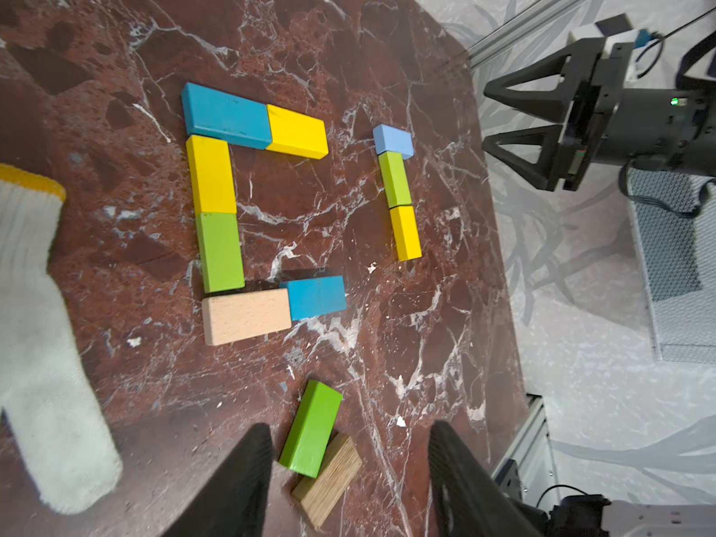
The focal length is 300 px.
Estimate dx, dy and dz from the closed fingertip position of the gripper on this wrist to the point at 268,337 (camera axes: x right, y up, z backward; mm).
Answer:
(-68, 0, -138)

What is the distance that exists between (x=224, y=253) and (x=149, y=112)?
9.8 cm

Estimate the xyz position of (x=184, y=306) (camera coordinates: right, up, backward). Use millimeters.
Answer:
(-113, -23, -193)

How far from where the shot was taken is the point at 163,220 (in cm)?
19.0

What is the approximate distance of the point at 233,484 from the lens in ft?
0.23

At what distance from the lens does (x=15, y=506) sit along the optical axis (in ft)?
0.44

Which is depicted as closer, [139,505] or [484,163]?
[139,505]

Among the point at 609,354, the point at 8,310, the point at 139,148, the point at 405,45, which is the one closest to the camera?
the point at 8,310

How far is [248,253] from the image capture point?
230 mm

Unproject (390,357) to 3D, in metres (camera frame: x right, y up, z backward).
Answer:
(0.036, -0.092, -0.334)

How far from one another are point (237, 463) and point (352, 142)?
315 mm

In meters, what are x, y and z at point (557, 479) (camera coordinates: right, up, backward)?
(0.439, -0.435, -0.674)

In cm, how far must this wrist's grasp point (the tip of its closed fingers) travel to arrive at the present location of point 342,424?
19.8

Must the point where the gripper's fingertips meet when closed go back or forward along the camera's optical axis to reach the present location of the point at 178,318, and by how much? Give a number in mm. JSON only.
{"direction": "forward", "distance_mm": 94}

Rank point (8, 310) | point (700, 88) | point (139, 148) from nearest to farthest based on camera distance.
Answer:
point (8, 310) → point (139, 148) → point (700, 88)

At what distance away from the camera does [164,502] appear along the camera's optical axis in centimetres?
17.3

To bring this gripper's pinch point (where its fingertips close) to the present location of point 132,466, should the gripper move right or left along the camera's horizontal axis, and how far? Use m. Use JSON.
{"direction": "left", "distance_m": 0.123}

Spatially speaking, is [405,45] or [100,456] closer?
[100,456]

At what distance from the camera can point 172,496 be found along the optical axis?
0.578 feet

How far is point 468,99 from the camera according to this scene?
60.5 centimetres

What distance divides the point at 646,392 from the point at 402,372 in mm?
530

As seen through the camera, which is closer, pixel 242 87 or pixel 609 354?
pixel 242 87

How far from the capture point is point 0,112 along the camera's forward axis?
0.476 ft

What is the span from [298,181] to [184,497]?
230mm

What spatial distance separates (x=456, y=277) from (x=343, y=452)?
301 mm

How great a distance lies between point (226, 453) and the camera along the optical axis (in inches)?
7.91

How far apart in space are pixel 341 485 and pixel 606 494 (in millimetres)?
682
